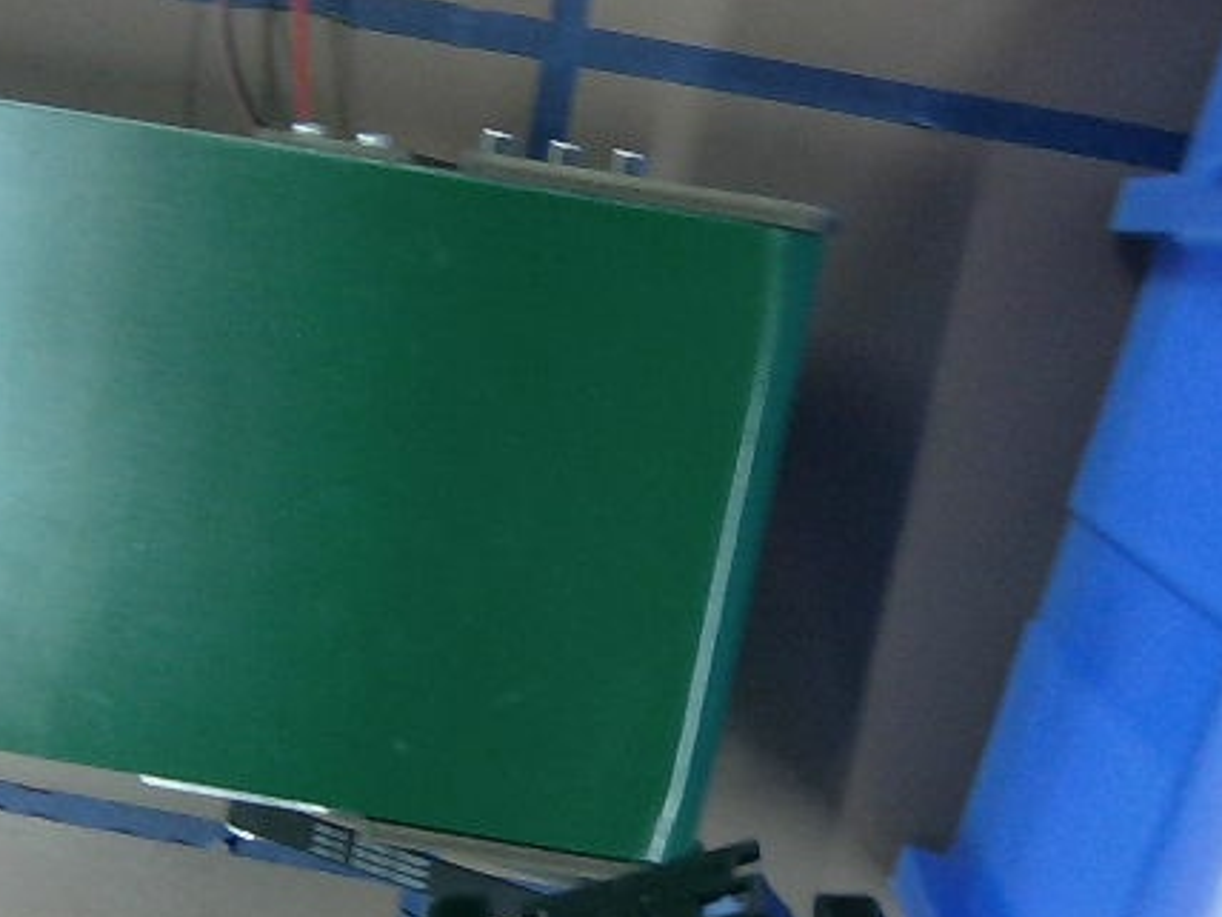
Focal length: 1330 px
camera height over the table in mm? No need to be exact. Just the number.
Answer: 360
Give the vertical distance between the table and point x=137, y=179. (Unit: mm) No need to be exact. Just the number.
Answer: 70
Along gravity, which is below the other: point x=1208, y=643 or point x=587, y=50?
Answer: point x=587, y=50
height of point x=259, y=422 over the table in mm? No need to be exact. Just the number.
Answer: 69
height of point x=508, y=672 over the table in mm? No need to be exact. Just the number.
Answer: 70
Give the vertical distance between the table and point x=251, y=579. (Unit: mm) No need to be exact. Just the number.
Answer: 71
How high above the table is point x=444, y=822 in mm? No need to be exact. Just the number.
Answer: 73
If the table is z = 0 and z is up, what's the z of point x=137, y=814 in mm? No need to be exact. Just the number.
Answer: 0
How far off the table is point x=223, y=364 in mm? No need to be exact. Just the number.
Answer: 69
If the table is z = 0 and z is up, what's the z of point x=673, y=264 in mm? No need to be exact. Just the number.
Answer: 69
